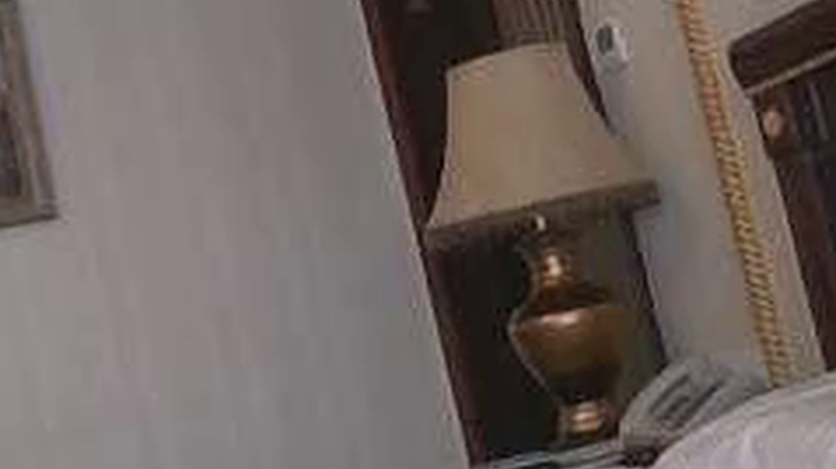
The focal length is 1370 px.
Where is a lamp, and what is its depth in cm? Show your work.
Pixel: (529, 155)
Edges: (450, 74), (625, 344)
Size in pixels = √((625 − 450)² + (344 − 74)²) = 322 px
Real size ≈ 59.0 cm
Distance from the camera = focal length × real size ÷ size in pixels = 1370 × 59.0 ÷ 322 = 251.0 cm
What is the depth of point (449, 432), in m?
3.797
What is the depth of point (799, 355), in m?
2.220
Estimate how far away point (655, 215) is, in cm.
257.8
